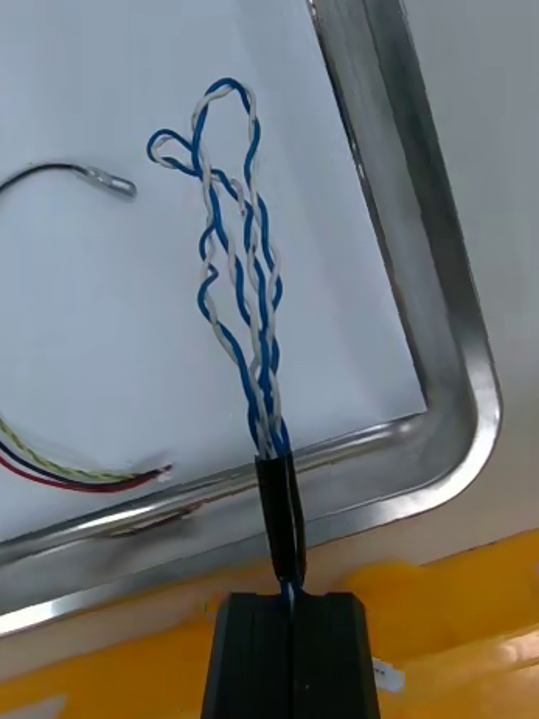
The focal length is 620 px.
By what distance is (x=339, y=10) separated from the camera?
0.647ft

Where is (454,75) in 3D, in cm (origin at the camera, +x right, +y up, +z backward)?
(6.7, 10.3, -21.3)

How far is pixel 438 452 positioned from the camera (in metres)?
0.235

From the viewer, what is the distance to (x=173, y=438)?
25.3 centimetres

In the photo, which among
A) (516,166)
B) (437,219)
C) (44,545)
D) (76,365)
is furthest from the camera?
(44,545)

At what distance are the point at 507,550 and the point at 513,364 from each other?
8.1cm

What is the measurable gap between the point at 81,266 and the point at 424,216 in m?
0.127

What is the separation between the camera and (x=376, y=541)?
0.893ft

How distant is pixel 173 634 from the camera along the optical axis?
277 millimetres

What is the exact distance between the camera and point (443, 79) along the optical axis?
21.3 cm

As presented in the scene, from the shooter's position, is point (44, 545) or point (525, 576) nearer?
point (525, 576)

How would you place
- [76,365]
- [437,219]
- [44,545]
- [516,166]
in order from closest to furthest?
1. [437,219]
2. [516,166]
3. [76,365]
4. [44,545]

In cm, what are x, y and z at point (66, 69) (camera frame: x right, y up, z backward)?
(-7.1, 10.2, -20.9)

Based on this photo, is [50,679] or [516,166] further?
[50,679]

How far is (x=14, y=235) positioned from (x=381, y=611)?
0.660 ft

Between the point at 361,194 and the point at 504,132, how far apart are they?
2.29 inches

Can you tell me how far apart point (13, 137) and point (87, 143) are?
0.026 m

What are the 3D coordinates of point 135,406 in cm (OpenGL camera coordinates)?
(-5.3, -1.8, -24.9)

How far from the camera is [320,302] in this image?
0.236 meters

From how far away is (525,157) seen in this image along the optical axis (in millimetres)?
222

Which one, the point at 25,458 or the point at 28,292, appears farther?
the point at 25,458

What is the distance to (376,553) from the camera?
27.4 cm

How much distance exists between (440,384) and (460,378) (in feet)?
0.060
